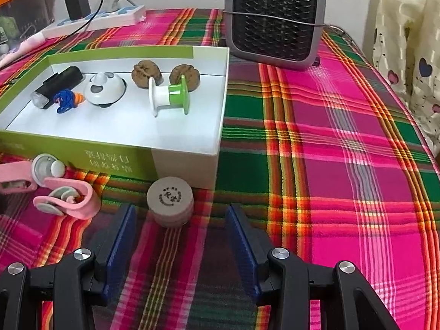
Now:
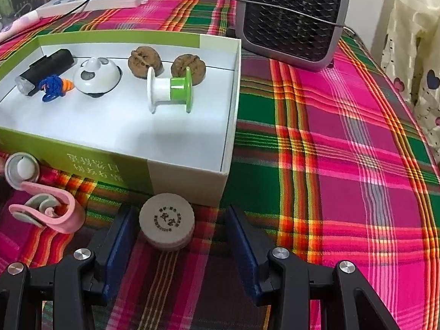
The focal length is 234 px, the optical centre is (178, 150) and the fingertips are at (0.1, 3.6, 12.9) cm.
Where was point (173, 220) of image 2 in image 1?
[175, 197]
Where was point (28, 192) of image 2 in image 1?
[49, 187]
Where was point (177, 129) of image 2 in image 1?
[176, 128]
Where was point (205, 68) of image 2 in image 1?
[199, 76]
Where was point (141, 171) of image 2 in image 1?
[147, 160]
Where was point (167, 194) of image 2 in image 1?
[169, 177]
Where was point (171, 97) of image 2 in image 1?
[170, 101]
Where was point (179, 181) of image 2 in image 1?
[179, 165]
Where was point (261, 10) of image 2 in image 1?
[247, 20]
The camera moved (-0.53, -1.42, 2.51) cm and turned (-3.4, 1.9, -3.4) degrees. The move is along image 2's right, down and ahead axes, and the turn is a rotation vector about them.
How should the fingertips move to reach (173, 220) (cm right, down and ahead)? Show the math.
Match in image 1: (175, 197)
Lens distortion: small
Corrected for the turn = (175, 197) rotated by (3.4, -1.9, 3.4) degrees = (165, 182)
Parallax in y = 182 - 220 = -38 px
Pixels from centre = 182 - 150 = 32 px
Depth = (focal length * move down - pixels from centre * move ahead) / parallax = (234 * (-1.42) - 32 * 2.51) / (-38) = (-332.28 - 80.32) / (-38) = -412.6 / (-38) = 10.9 cm
Right of the camera: about -0.3 cm
Down from the camera: about 3.4 cm
Offset = (right, down, depth) - fingertips = (-0.3, 3.4, 10.9) - (0.1, 3.6, 12.9) = (-0.4, -0.2, -2.0) cm
Would closing now pinch that exact spot? yes
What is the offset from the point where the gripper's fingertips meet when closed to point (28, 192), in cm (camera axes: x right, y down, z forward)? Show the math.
Match in image 1: (49, 187)
Lens distortion: too large to triangulate
Depth: about 12.6 cm
Right of the camera: about -9.7 cm
Down from the camera: about 2.7 cm
Offset = (right, down, depth) - fingertips = (-9.7, 2.7, 12.6) - (0.1, 3.6, 12.9) = (-9.8, -0.9, -0.3) cm
Would closing now pinch that exact spot? no
